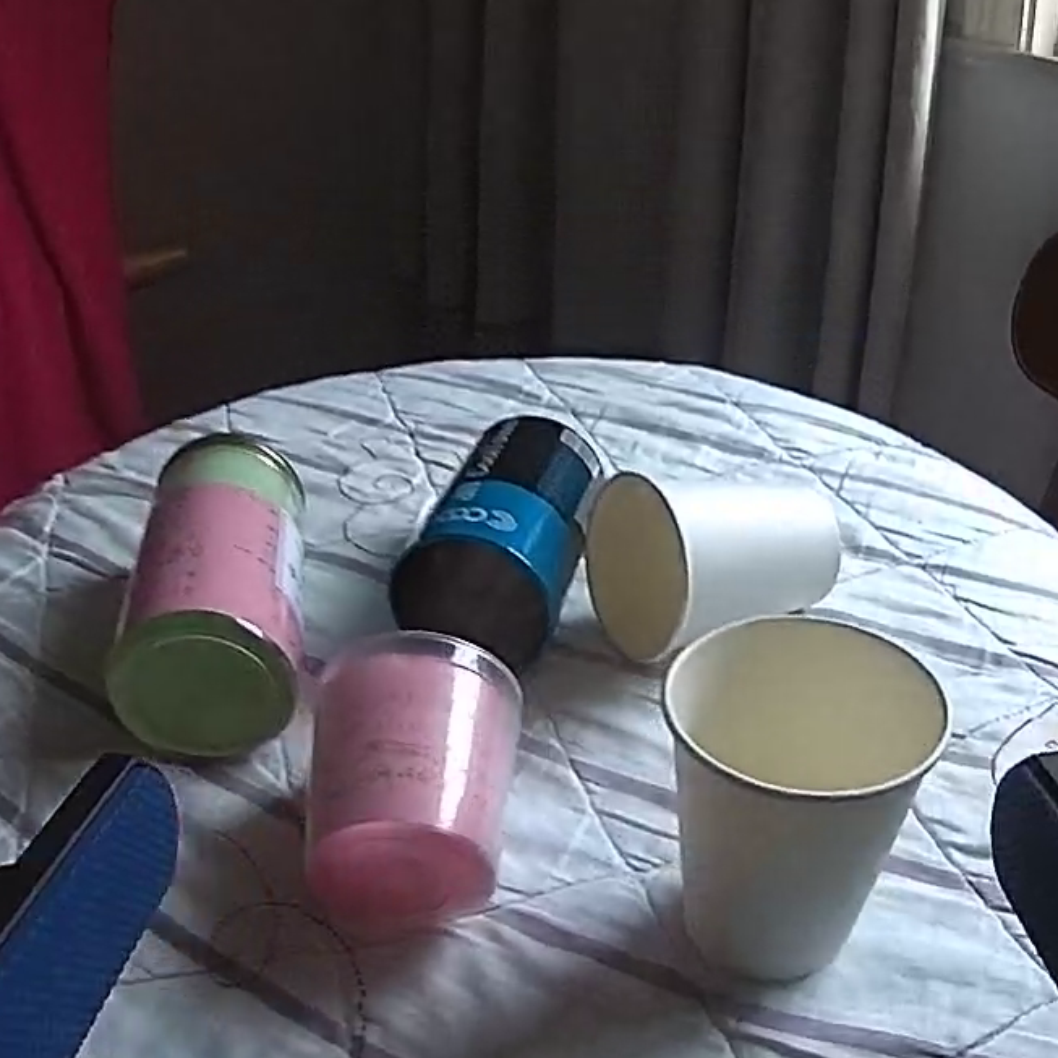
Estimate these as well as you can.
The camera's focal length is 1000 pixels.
1. If you cut the picture in two and binned the half without the white paper cup at pixel (810, 728), which half, left or right, did you bin?
left
2. With left and right reversed by mistake, which of the pink cup at pixel (415, 721) or the white paper cup at pixel (810, 728) would be picked as 'the one on the right'?
the pink cup
